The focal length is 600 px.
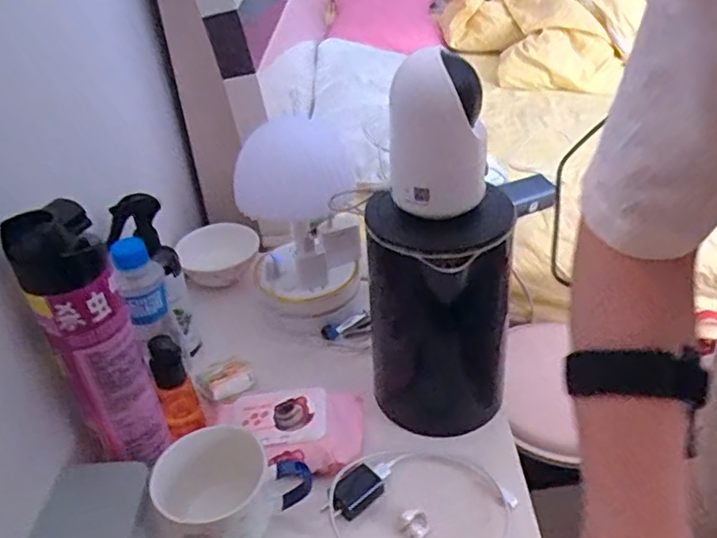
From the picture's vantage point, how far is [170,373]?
0.581 metres

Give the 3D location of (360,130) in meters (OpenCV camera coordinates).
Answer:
(0.004, -0.252, 1.089)

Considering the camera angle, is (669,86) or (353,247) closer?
(669,86)

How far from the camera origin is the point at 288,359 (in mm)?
688

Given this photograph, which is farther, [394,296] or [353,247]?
[353,247]

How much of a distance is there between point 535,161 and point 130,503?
929mm

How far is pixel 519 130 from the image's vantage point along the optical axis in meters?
1.311

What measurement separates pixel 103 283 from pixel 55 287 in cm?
3.4

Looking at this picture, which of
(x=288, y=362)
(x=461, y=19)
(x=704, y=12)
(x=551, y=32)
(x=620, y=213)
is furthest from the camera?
(x=461, y=19)

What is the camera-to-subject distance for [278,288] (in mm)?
711

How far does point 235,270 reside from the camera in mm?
785

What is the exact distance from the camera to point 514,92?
147.6cm

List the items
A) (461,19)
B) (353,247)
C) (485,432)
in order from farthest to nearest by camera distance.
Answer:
(461,19) > (353,247) > (485,432)

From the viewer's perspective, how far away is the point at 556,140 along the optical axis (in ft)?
4.169

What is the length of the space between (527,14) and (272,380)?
1448mm

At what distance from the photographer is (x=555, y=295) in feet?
3.125

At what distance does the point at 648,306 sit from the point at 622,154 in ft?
0.270

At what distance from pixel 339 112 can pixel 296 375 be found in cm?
61.2

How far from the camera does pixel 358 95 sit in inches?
49.18

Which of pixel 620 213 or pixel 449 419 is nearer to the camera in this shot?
pixel 620 213

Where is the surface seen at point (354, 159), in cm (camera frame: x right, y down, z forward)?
(-0.7, -17.7, 96.2)

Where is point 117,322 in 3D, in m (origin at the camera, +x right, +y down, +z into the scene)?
(-0.194, 0.043, 0.479)

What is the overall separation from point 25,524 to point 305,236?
1.298 feet
